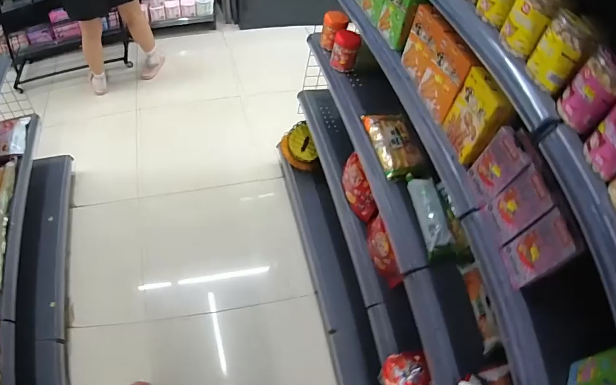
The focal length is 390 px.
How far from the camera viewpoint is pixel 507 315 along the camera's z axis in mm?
574

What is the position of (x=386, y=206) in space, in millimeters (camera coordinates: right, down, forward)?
(207, 34, 990)

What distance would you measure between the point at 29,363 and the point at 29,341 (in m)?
0.088

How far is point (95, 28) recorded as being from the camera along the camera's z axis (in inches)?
69.14

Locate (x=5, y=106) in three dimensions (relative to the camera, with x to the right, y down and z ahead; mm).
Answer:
(-1288, -392, 1255)

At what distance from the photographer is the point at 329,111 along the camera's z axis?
1553 millimetres

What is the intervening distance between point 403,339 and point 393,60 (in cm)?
78.9

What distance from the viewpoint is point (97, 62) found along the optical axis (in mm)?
1948

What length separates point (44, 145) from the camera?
5.942 ft

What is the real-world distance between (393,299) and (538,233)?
0.688 meters

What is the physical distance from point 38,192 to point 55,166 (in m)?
0.164

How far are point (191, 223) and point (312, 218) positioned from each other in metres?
0.554

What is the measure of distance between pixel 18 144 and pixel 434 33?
1.500 metres

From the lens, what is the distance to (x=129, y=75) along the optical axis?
86.21 inches

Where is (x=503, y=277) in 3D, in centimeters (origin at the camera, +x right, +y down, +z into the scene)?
(34.4, 14.1, 59.6)

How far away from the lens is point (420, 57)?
0.750 meters

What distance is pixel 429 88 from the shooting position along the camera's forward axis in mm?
735

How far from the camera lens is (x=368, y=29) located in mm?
950
